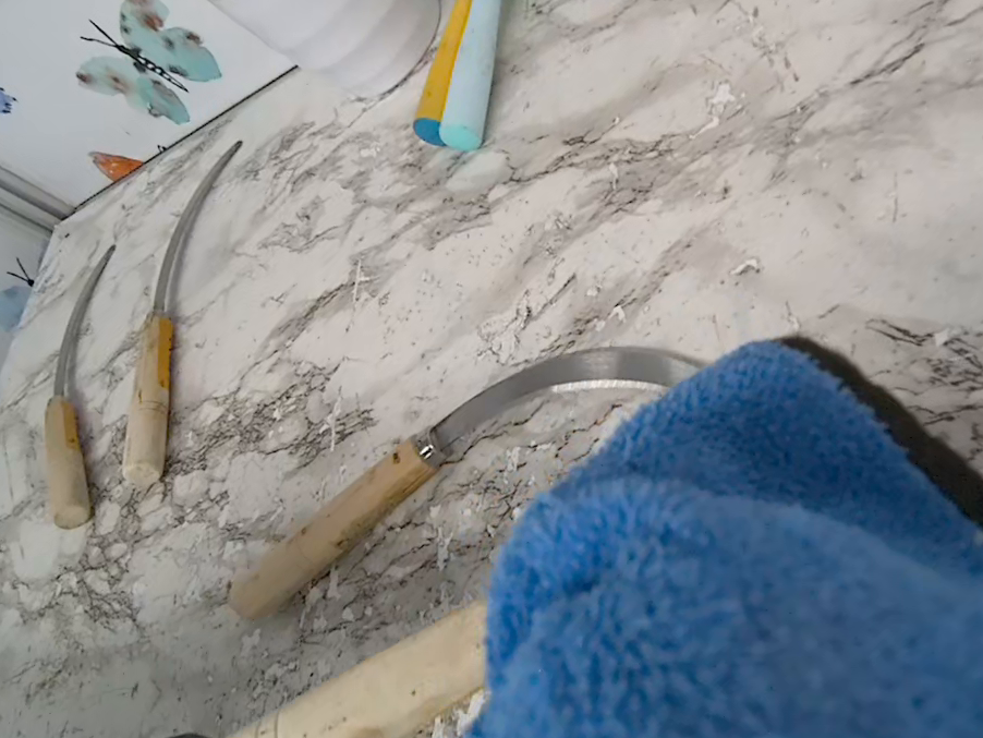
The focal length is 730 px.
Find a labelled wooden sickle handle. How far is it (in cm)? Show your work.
Pixel: (299, 560)
Opposite edges: (239, 612), (421, 456)
Size in pixels = sqrt((421 - 239)^2 + (612 - 456)^2) = 240 px
Actual size: about 12.0 cm
Distance = focal length * actual size / size in pixels = 730 * 12.0 / 240 = 36.5 cm
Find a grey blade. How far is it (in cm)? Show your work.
Pixel: (618, 365)
Opposite edges: (428, 430), (670, 352)
Size in pixels = sqrt((670 - 428)^2 + (430 - 352)^2) = 254 px
Actual size: about 12.2 cm
Distance = focal length * actual size / size in pixels = 730 * 12.2 / 254 = 35.1 cm
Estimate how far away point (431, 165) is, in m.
0.455
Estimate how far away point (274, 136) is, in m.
0.589
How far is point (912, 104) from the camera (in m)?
0.292
